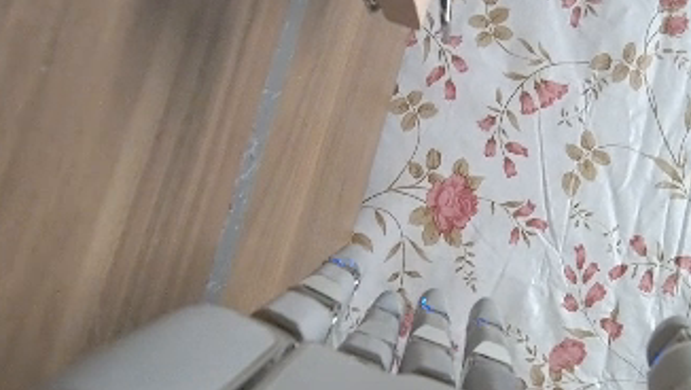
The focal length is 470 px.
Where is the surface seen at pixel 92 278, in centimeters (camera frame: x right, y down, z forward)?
(-7.9, 2.7, 17.4)

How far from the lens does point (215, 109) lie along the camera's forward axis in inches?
8.65

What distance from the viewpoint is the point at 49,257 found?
0.157m

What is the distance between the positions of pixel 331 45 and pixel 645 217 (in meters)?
0.372

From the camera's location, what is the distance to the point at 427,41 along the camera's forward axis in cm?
54.6

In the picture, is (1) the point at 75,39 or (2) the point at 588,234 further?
(2) the point at 588,234

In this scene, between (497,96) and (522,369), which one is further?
(497,96)

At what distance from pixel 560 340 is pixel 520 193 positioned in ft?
0.507

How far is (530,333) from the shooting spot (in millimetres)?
464

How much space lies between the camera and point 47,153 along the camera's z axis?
0.492ft

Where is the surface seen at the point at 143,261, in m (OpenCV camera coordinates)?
(-0.072, 0.025, 0.196)

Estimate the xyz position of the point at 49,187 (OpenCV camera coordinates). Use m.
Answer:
(-0.077, 0.000, 0.153)

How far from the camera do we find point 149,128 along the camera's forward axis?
18.6cm

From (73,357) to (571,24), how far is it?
536 millimetres

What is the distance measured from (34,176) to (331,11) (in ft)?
0.698

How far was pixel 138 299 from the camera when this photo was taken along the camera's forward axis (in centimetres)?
19.8

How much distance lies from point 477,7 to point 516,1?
0.143 ft

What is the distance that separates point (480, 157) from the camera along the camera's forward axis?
51.0cm

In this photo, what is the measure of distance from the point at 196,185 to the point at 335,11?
16.0cm

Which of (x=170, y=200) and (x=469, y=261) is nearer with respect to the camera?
(x=170, y=200)

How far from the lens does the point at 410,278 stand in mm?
501

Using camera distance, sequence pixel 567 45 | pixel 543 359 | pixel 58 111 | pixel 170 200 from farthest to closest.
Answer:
pixel 567 45 → pixel 543 359 → pixel 170 200 → pixel 58 111

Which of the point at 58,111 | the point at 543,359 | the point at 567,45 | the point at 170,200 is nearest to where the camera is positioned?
the point at 58,111
